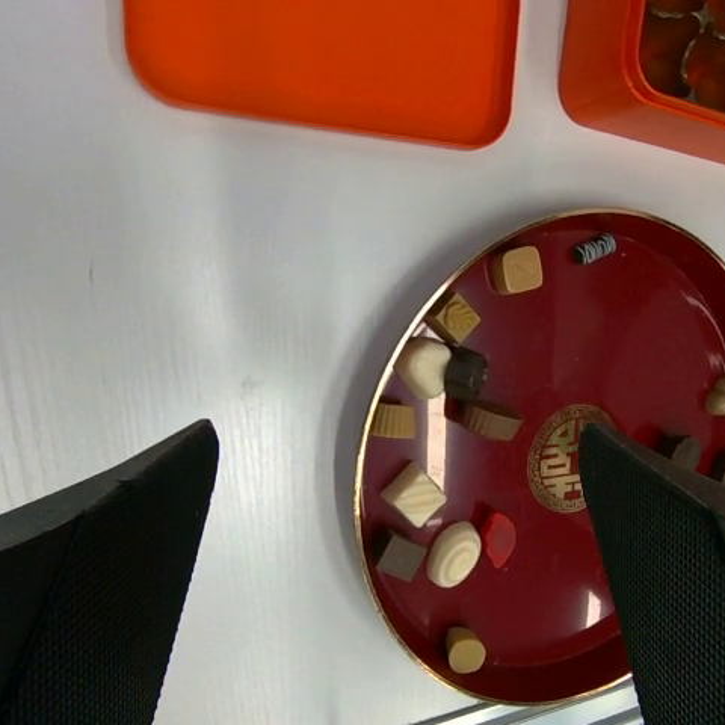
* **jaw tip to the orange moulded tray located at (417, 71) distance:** 22.6 cm
